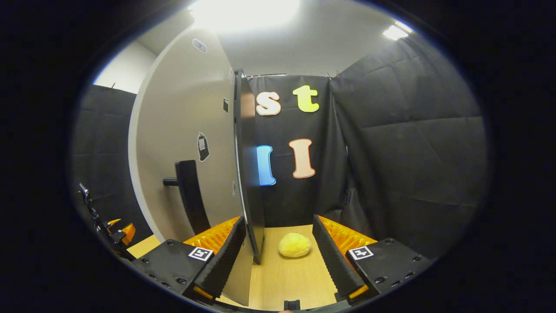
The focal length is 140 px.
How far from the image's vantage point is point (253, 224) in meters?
0.427

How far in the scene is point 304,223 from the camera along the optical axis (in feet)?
2.862

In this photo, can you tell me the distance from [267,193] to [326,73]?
1.203 meters

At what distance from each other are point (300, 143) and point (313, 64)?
0.870 metres

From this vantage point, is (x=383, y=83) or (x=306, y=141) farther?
(x=306, y=141)

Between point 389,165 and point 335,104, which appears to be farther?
point 335,104

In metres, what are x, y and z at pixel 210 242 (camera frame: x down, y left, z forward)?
(0.076, 0.056, 0.083)

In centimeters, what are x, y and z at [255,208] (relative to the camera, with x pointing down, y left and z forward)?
(21.8, 9.1, 50.3)

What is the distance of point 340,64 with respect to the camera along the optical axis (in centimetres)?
85.0

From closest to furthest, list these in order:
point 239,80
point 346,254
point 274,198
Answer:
point 346,254, point 239,80, point 274,198

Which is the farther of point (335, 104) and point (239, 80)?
point (335, 104)

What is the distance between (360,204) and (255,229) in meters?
0.653

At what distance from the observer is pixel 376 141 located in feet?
1.848

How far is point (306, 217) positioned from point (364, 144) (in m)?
0.656

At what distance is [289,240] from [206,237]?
1.819 feet

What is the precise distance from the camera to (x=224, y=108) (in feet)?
0.996

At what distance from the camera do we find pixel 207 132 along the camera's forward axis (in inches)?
8.70

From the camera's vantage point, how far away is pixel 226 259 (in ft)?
0.230

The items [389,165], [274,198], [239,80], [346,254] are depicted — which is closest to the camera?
[346,254]

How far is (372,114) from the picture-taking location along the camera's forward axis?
1.859ft

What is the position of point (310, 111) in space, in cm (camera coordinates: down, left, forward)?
(-38.9, -22.4, 91.1)

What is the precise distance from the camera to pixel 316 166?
0.897 metres

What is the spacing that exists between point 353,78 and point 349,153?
1.872 feet
